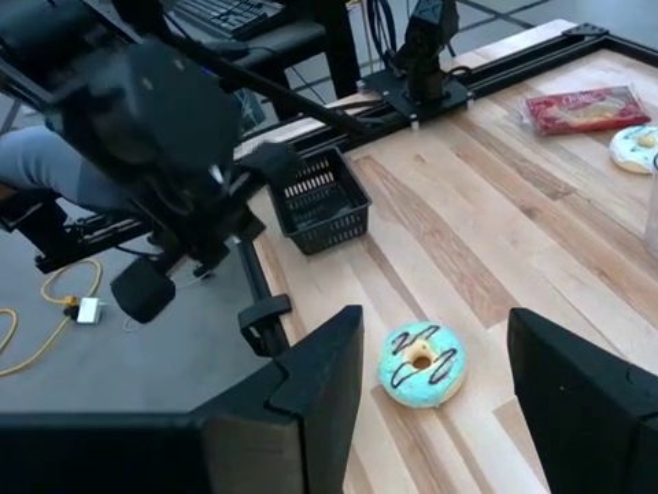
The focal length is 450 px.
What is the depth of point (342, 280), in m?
0.532
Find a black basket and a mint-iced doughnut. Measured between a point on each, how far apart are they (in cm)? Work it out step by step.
Black basket: at (320, 206), depth: about 63.1 cm
Mint-iced doughnut: at (424, 351), depth: about 41.3 cm
Difference across the image: about 20.5 cm
Depth difference = 63.1 - 41.3 = 21.8 cm
Straight-line distance = sqrt(difference across the image^2 + depth difference^2) = sqrt(20.5^2 + 21.8^2) = 29.9 cm
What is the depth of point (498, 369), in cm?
41.8
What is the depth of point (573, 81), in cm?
77.4
